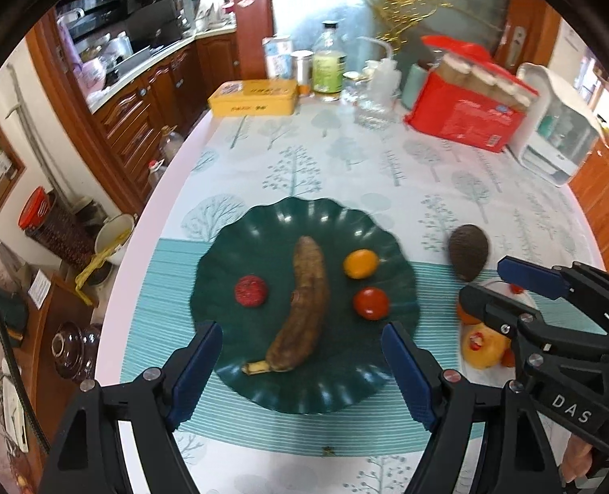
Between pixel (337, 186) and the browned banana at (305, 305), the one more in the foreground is the browned banana at (305, 305).
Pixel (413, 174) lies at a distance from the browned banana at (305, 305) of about 301 mm.
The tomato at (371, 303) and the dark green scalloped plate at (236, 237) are 167 mm apart.
